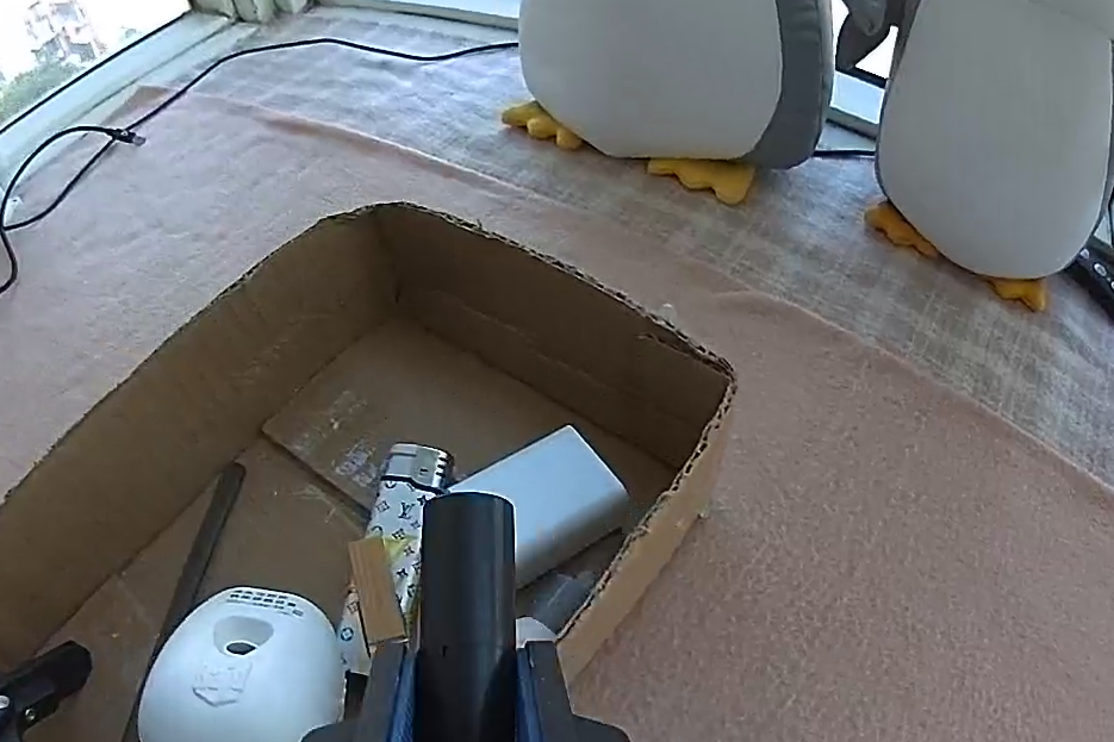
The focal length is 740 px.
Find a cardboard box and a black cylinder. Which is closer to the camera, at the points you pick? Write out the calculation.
Cardboard box: at (397, 322), depth ≈ 31.3 cm
Black cylinder: at (470, 660), depth ≈ 11.2 cm
Comparison: 11.2 < 31.3
Answer: black cylinder
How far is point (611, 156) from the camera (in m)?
0.375
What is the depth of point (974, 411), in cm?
25.3
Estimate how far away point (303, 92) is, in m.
0.475
